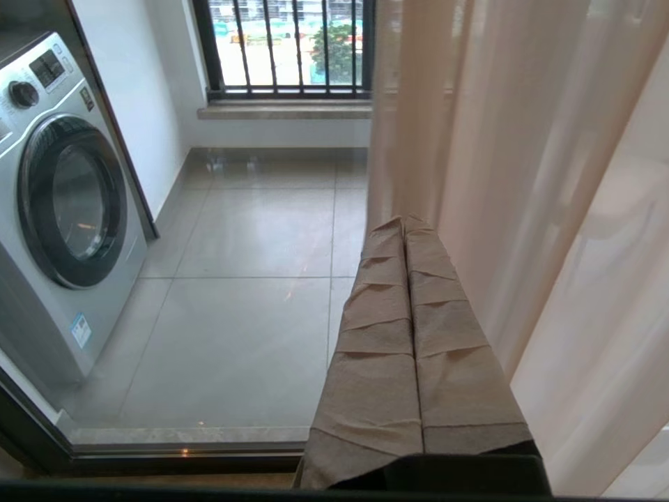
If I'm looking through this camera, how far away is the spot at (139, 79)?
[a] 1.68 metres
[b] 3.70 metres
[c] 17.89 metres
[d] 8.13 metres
a
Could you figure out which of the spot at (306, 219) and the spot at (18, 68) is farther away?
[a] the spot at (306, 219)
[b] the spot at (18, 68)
a
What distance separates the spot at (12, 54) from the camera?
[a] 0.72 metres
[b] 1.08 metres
b
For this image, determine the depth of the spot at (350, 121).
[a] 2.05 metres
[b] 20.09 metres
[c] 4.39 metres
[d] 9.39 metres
a
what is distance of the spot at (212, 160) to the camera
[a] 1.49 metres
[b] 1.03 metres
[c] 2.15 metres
c
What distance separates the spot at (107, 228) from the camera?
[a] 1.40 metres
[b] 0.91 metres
a
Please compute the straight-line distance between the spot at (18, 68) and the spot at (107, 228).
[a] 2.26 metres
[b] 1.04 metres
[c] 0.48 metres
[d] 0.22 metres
c
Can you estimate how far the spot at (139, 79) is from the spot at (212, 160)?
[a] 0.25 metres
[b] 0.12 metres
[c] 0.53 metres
c
